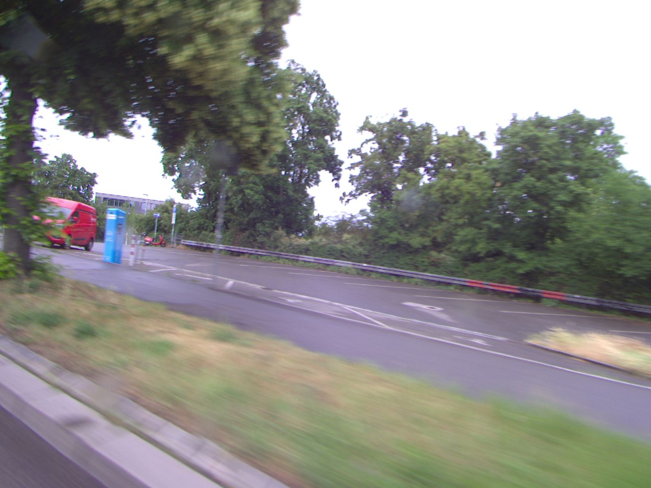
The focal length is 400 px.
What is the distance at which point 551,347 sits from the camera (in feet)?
31.2

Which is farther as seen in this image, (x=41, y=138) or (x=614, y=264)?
(x=614, y=264)

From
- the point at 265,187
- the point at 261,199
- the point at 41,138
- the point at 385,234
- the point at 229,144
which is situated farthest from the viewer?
the point at 265,187

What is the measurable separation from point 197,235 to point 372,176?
15429mm

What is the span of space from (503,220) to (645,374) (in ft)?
46.8

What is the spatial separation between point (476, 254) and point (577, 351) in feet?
41.2

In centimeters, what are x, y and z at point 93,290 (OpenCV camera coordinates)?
(-421, 82, 740)

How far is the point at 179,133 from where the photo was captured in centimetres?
983

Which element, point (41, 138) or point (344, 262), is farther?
point (344, 262)

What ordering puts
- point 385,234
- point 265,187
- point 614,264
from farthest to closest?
point 265,187, point 385,234, point 614,264

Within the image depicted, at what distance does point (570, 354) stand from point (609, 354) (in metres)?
0.83

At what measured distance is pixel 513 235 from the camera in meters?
20.3

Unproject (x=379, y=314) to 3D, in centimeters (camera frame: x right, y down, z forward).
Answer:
(174, 219, 1274)

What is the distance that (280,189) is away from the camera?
30538 millimetres

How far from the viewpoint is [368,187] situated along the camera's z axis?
25.8 meters

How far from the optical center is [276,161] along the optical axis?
88.9ft

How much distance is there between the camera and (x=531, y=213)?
59.6ft

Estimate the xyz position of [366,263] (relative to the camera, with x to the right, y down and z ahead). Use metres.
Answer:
(2.51, 1.15, 24.50)

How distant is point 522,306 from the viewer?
1733cm

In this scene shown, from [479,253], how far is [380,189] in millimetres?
8020

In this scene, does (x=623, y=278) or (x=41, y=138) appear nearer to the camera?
(x=41, y=138)

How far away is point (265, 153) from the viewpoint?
1075 centimetres

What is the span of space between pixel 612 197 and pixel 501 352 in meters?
14.4
